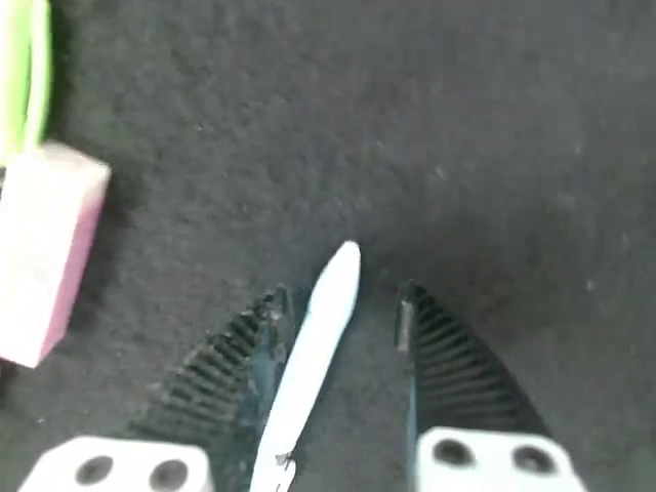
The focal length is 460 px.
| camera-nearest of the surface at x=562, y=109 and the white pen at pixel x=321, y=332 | The surface at x=562, y=109 |
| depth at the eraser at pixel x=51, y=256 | 0.115 metres |
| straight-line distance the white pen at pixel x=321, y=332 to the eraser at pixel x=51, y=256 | 0.071 metres |
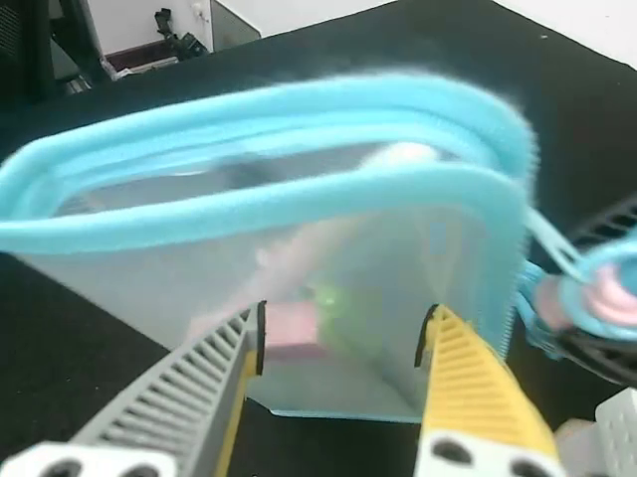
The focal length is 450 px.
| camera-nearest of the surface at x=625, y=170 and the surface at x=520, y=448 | The surface at x=520, y=448 |
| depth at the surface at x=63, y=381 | 0.294 metres |
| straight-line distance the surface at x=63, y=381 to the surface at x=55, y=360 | 0.018 metres |
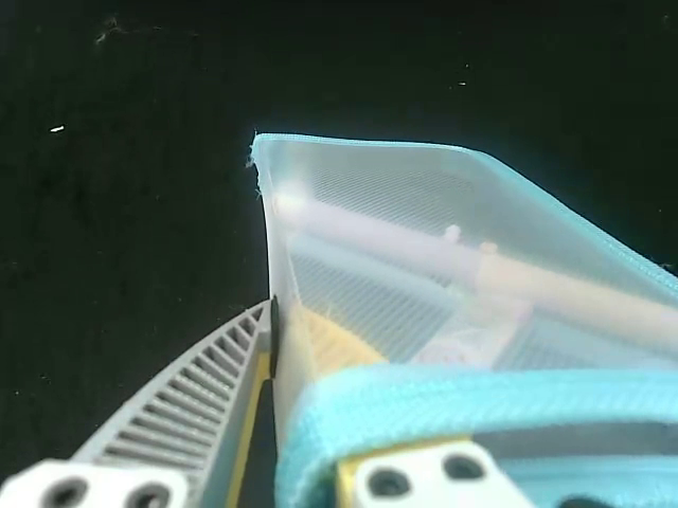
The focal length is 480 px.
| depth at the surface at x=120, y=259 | 0.264 metres |
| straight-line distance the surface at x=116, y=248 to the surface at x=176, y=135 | 0.073 metres |
